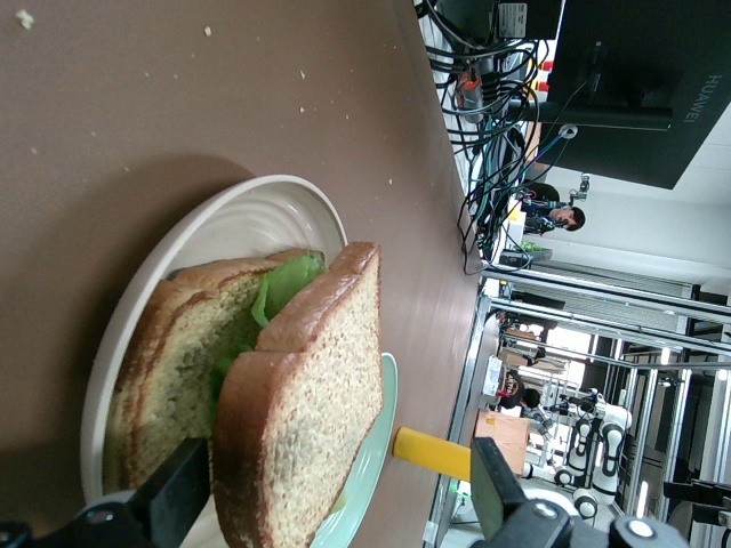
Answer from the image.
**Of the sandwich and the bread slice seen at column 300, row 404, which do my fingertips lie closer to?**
bread slice

